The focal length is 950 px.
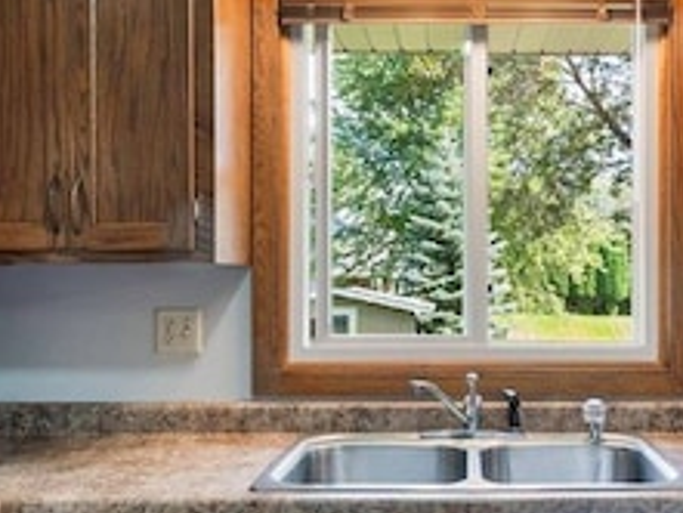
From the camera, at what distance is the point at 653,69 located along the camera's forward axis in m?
2.29

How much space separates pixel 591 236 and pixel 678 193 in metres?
0.26

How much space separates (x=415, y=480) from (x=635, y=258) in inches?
30.9

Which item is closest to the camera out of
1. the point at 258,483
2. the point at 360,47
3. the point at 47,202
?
the point at 258,483

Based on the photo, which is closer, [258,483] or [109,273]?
[258,483]

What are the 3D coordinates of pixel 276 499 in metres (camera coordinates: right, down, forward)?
(-0.10, 0.42, 1.66)

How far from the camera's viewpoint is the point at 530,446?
81.9 inches

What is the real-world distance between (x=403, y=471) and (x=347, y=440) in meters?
0.15

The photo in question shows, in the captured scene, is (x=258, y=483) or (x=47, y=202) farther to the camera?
(x=47, y=202)

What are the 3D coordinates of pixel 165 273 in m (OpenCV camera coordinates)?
(-0.41, 0.04, 2.37)

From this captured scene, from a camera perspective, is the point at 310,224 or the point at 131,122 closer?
the point at 131,122

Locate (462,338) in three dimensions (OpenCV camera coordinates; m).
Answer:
(0.31, 0.21, 2.38)

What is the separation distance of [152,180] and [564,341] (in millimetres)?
1060

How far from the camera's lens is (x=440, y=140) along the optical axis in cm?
242

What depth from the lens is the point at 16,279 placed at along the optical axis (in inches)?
94.3

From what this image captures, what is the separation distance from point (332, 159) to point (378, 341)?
0.48 m

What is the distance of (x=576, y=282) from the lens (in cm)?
235

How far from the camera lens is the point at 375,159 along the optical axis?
245cm

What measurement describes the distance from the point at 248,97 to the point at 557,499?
1.25 metres

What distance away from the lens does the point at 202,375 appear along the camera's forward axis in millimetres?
2349

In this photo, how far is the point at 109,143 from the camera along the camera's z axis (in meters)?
2.05

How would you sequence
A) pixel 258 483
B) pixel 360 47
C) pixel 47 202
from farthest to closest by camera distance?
pixel 360 47, pixel 47 202, pixel 258 483

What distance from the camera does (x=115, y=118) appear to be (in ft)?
6.70
